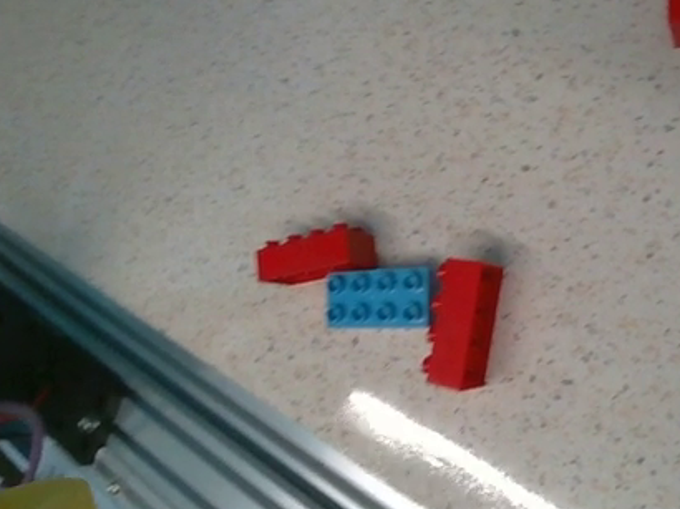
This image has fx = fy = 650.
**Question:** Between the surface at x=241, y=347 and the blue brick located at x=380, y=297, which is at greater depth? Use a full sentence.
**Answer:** When the surface at x=241, y=347 and the blue brick located at x=380, y=297 are compared by camera distance, the farther is the surface at x=241, y=347.

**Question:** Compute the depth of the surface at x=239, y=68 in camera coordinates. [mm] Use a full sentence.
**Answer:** The surface at x=239, y=68 appears at a camera distance of 451 mm.

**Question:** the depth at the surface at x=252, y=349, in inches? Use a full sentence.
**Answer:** The z-distance from the camera to the surface at x=252, y=349 is 16.6 in.

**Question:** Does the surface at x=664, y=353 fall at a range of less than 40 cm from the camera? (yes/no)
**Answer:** Yes

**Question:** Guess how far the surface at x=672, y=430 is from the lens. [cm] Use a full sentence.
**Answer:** Measured from the camera, the surface at x=672, y=430 is 27.9 cm away.

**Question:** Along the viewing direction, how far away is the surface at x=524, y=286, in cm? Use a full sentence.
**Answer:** The surface at x=524, y=286 lies at roughly 32.5 cm from the camera.

